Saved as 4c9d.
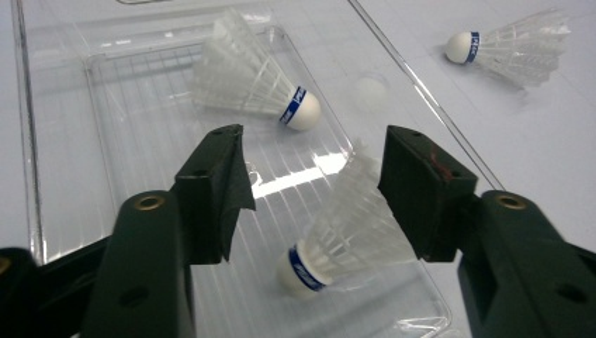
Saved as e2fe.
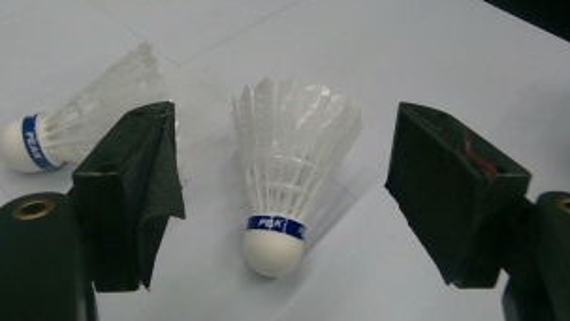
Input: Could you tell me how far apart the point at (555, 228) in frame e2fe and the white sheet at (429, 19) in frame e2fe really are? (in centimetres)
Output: 31.8
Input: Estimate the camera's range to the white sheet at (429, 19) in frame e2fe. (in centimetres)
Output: 34.9
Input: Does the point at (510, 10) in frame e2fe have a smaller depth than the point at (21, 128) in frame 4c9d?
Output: no
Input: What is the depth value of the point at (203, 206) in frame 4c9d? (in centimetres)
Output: 7.9
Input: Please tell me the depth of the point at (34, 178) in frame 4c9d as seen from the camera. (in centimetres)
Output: 17.2
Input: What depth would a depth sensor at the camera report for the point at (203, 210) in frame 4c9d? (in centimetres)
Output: 7.9
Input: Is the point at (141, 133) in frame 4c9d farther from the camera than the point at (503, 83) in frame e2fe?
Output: no
